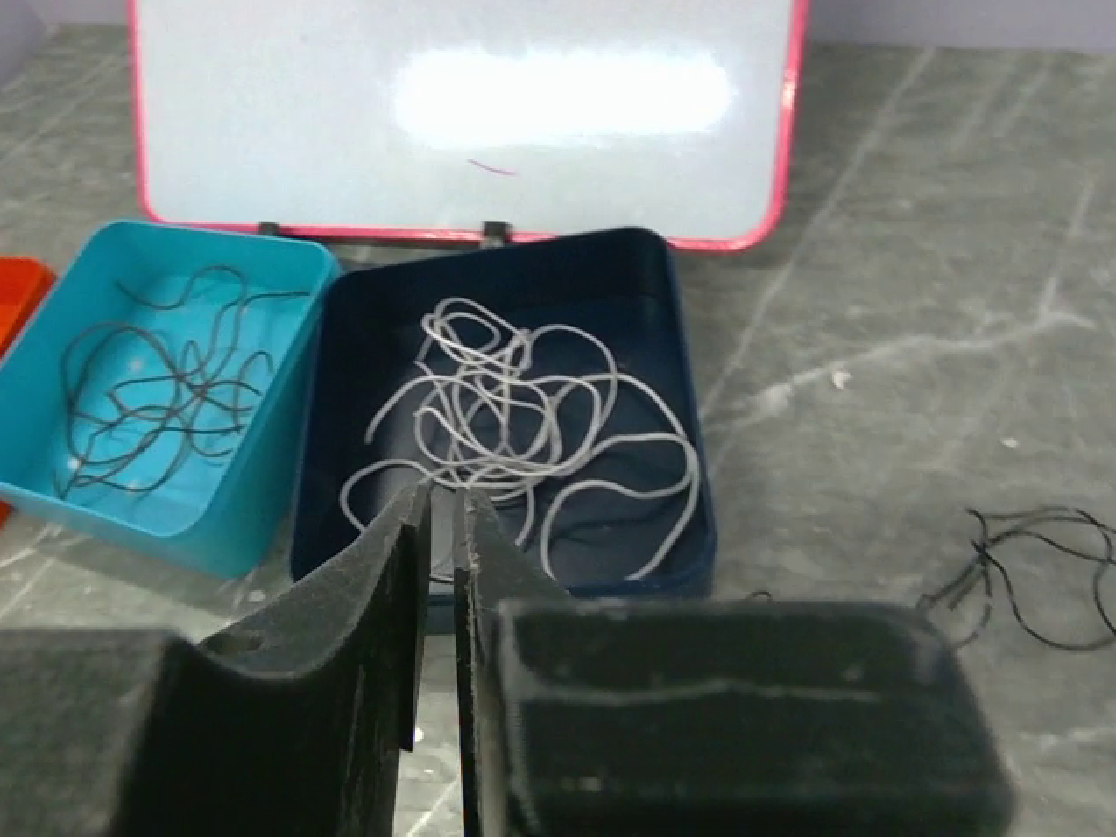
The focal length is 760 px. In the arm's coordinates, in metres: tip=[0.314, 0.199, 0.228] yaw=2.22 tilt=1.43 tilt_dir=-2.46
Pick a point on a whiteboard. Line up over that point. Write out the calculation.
Whiteboard: pixel (356, 118)
Spot straight below the gripper: (574, 713)
Gap right in the image ~ -0.097 m
Gap up in the image ~ 0.324 m
Image right, in the arm's axes = (cos(yaw), sin(yaw)) = (cos(2.22), sin(2.22)) = (-0.605, 0.797)
Image up, in the arm's axes = (-sin(yaw), cos(yaw)) = (-0.797, -0.605)
Move = gap right * image right + gap up * image up = -0.097 * (-0.605, 0.797) + 0.324 * (-0.797, -0.605) = (-0.200, -0.273) m
Goal = tip + move = (0.314, 0.199) + (-0.200, -0.273) = (0.114, -0.074) m
Distance to move = sqrt((-0.200)**2 + (-0.273)**2) = 0.338 m
Already lined up (within 0.02 m)? 0.338 >= 0.02, so no
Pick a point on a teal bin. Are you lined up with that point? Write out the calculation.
Teal bin: pixel (130, 429)
Spot straight below the gripper: (574, 713)
Gap right in the image ~ -0.261 m
Gap up in the image ~ 0.174 m
Image right, in the arm's axes = (cos(yaw), sin(yaw)) = (cos(2.22), sin(2.22)) = (-0.605, 0.797)
Image up, in the arm's axes = (-sin(yaw), cos(yaw)) = (-0.797, -0.605)
Move = gap right * image right + gap up * image up = -0.261 * (-0.605, 0.797) + 0.174 * (-0.797, -0.605) = (0.019, -0.313) m
Goal = tip + move = (0.314, 0.199) + (0.019, -0.313) = (0.333, -0.114) m
Distance to move = sqrt(0.019**2 + (-0.313)**2) = 0.314 m
Lined up (within 0.02 m)? 0.314 >= 0.02, so no
